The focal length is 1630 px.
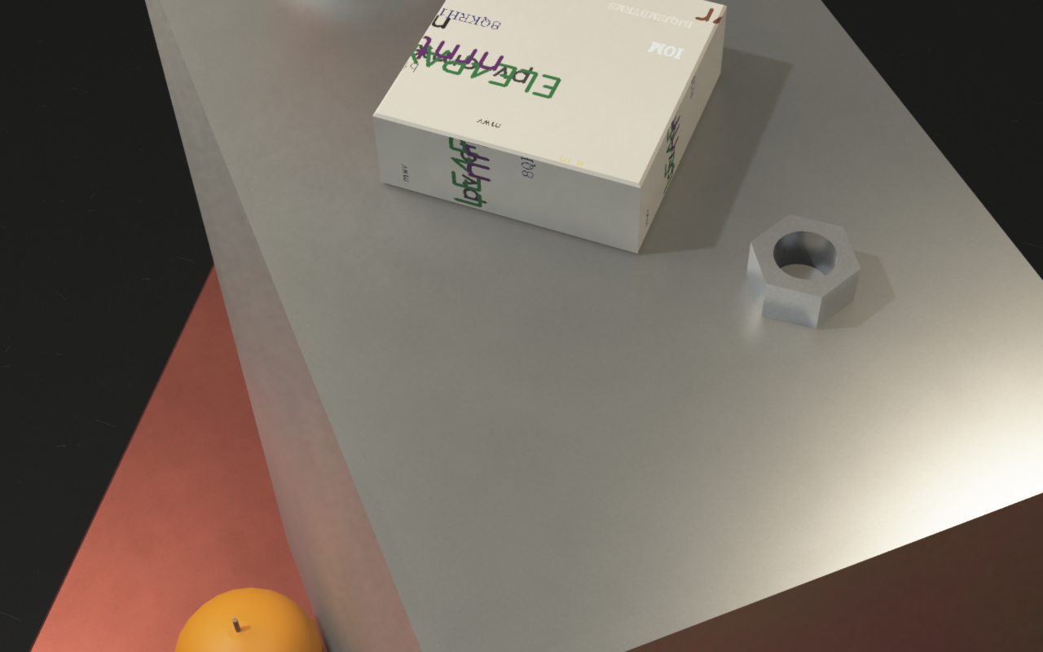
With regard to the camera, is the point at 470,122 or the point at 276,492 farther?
the point at 276,492

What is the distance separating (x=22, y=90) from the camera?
85.24 inches

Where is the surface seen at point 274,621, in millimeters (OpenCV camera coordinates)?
(-119, 143, 788)

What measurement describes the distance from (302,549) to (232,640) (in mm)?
61

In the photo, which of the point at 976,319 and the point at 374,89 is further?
the point at 374,89

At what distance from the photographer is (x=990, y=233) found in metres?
0.45

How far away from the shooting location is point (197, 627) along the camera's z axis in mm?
789

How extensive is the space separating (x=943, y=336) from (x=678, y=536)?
95 millimetres

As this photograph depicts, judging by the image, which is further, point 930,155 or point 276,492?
point 276,492

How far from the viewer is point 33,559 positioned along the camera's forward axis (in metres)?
1.72

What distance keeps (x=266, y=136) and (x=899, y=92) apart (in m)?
1.75

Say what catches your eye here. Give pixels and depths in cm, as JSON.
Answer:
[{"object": "box", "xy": [553, 109], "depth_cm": 44.7}]

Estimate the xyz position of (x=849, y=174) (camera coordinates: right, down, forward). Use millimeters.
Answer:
(94, -43, 468)

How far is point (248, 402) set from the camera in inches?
37.38

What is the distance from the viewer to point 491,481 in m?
0.41

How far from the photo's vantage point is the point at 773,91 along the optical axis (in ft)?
1.61

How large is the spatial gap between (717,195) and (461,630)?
0.15 m

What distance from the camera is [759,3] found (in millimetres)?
514
